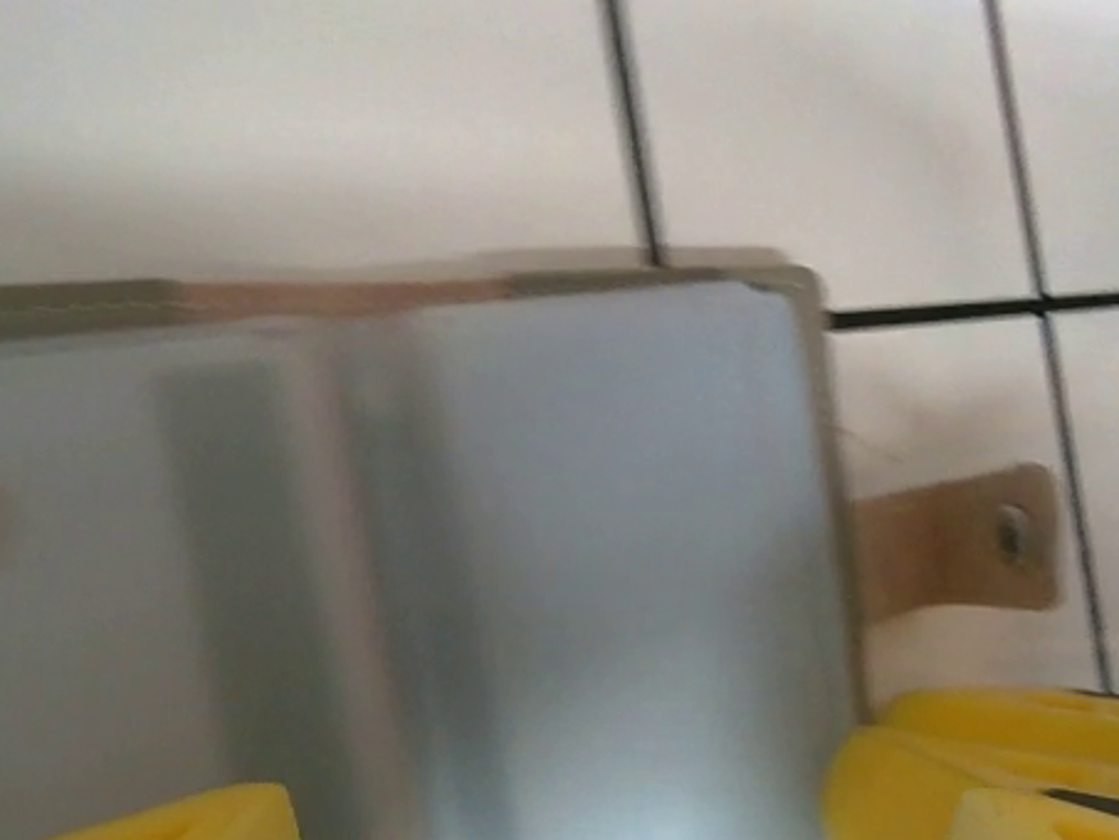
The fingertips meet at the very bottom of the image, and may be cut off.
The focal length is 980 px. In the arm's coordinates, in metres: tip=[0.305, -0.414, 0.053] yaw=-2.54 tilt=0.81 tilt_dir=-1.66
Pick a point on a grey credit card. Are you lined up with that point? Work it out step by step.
Grey credit card: pixel (591, 621)
Going straight down, the gripper lands at: (479, 783)
Gap right in the image ≈ 0.016 m
Gap up in the image ≈ 0.019 m
Image right, in the arm's axes = (cos(yaw), sin(yaw)) = (cos(-2.54), sin(-2.54)) = (-0.824, -0.566)
Image up, in the arm's axes = (-sin(yaw), cos(yaw)) = (0.566, -0.824)
Move = gap right × image right + gap up × image up = 0.016 × (-0.824, -0.566) + 0.019 × (0.566, -0.824) = (-0.002, -0.025) m
Target = tip + move = (0.305, -0.414) + (-0.002, -0.025) = (0.303, -0.439) m
Length of the move = √((-0.002)² + (-0.025)²) = 0.025 m
Lined up (within 0.02 m)? 0.025 ≥ 0.02, so no
